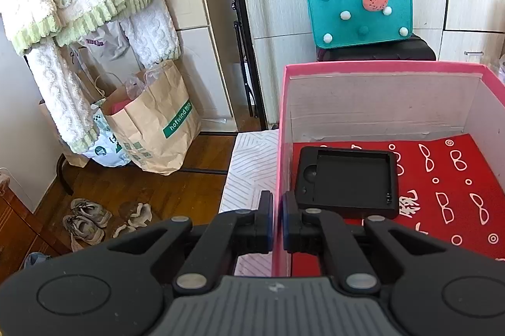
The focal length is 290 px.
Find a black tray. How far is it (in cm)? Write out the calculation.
Pixel: (348, 180)
Endpoints: (295, 179), (398, 186)
Apparent size = √((398 - 295)² + (186 - 179)²) = 103 px
Physical size ≈ 8.9 cm
Depth = focal length × physical size / apparent size = 290 × 8.9 / 103 = 25.1 cm
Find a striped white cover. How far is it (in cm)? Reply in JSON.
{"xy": [249, 170], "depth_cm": 29.4}
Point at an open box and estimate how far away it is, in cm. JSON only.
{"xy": [383, 70], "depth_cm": 24.3}
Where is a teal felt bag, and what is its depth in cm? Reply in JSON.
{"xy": [359, 4], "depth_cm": 68.7}
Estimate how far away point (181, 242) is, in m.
0.079
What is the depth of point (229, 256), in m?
0.078
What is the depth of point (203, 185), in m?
1.135
